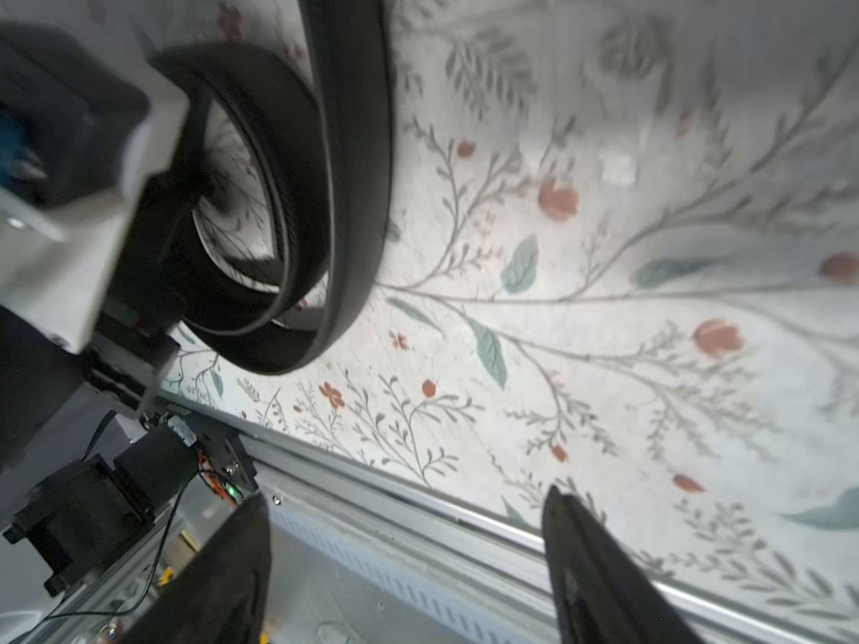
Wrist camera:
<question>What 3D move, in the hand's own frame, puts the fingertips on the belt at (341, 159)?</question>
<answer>Left 25mm / up 56mm / forward 75mm</answer>
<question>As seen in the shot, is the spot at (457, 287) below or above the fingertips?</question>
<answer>Above</answer>
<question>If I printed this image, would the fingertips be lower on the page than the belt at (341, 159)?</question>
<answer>Yes</answer>
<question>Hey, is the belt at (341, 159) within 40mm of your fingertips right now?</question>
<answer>No</answer>
